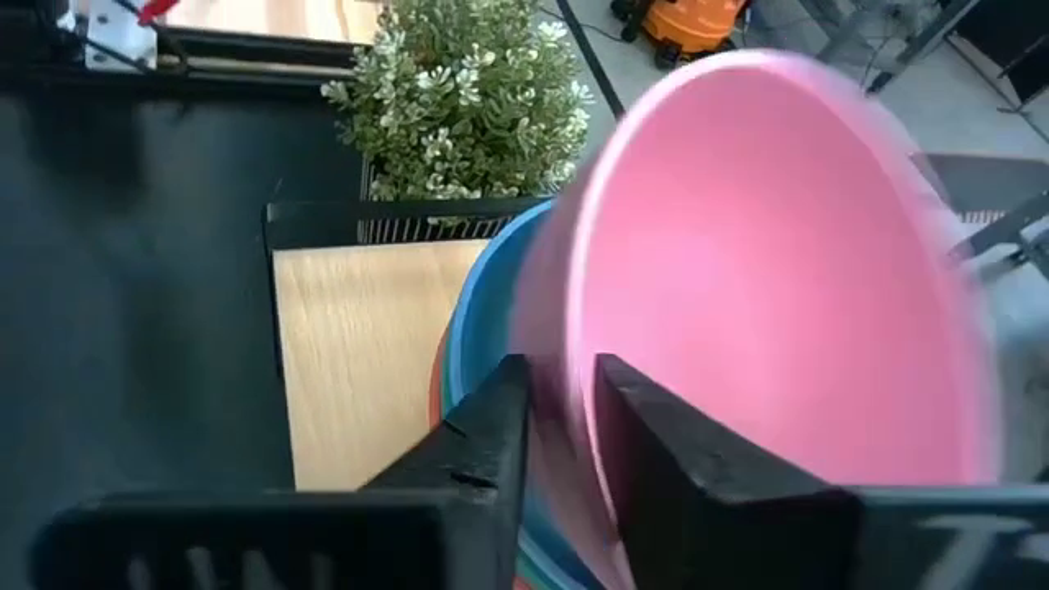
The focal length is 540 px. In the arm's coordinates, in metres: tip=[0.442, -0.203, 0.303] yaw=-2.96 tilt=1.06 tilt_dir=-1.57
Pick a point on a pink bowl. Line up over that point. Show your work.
Pink bowl: pixel (771, 281)
Where the gripper would land: below the picture
Offset right in the picture ≈ 0.074 m
Offset up in the picture ≈ 0.056 m
Picture right, in the arm's axes = (cos(yaw), sin(yaw)) = (cos(-2.96), sin(-2.96)) = (-0.984, -0.181)
Picture up, in the arm's axes = (-sin(yaw), cos(yaw)) = (0.181, -0.984)
Move = offset right * picture right + offset up * picture up = 0.074 * (-0.984, -0.181) + 0.056 * (0.181, -0.984) = (-0.063, -0.068) m
Target = tip + move = (0.442, -0.203) + (-0.063, -0.068) = (0.379, -0.271) m
Length of the move = sqrt((-0.063)^2 + (-0.068)^2) = 0.093 m
Lined up before moving (within 0.02 m)? 0.093 >= 0.02, so no
